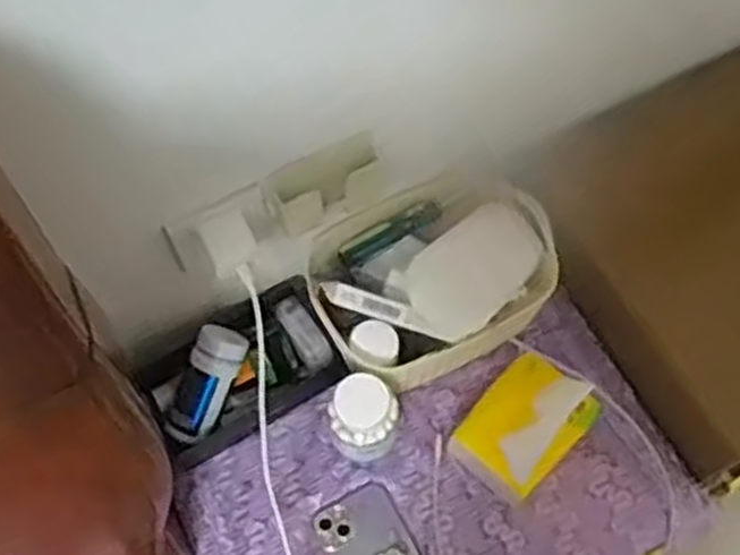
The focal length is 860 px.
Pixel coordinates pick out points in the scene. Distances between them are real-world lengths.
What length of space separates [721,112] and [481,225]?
0.412 meters

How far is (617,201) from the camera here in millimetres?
1078

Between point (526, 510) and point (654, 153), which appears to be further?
point (654, 153)

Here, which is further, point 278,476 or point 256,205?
point 278,476

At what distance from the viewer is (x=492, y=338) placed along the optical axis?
0.798 m

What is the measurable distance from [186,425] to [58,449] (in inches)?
5.87

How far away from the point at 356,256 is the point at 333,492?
0.234 meters

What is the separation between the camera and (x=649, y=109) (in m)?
1.054

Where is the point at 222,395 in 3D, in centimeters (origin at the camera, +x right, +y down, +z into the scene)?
(-14.2, 11.4, 82.8)

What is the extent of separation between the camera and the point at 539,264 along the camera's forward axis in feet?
2.735

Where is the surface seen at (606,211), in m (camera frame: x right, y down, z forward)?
(0.297, -0.083, 1.082)

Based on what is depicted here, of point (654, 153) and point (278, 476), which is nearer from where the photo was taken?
point (278, 476)

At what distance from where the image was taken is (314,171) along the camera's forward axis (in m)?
0.755

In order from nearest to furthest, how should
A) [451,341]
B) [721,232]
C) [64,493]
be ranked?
[64,493] < [451,341] < [721,232]

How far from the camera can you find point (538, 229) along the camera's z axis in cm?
84.7

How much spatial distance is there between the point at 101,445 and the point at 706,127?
774 millimetres

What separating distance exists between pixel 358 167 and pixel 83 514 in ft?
1.247

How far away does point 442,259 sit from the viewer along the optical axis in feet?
2.586

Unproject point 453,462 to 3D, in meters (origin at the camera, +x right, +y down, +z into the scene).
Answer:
(0.083, 0.182, 0.849)

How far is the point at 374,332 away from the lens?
0.816m

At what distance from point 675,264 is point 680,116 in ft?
0.595

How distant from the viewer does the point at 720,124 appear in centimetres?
103.3

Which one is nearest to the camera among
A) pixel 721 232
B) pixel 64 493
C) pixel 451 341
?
pixel 64 493
